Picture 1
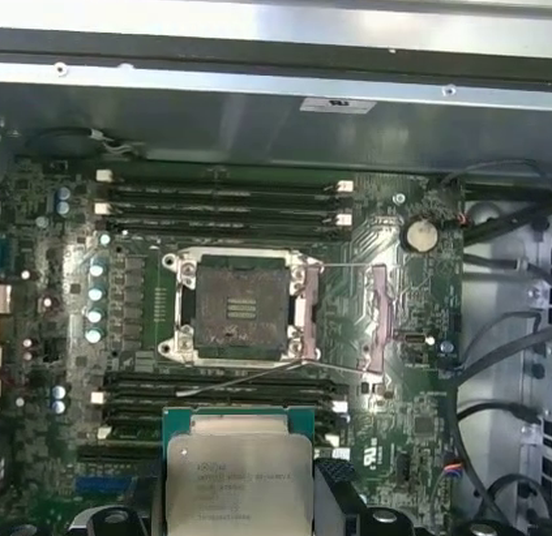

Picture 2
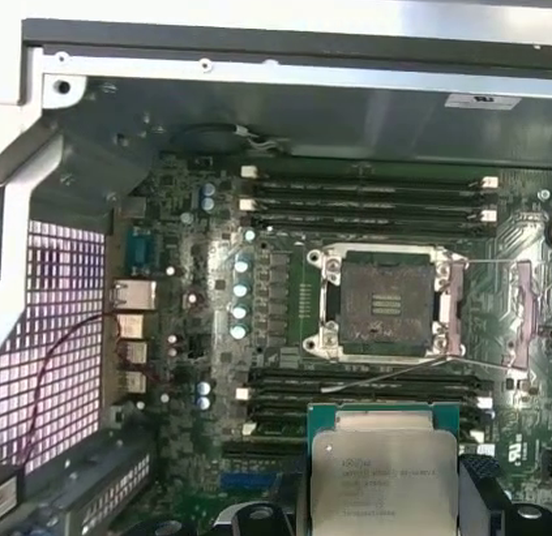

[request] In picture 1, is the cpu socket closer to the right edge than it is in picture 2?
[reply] no
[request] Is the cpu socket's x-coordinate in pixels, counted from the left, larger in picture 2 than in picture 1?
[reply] yes
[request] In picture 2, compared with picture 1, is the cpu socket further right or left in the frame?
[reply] right
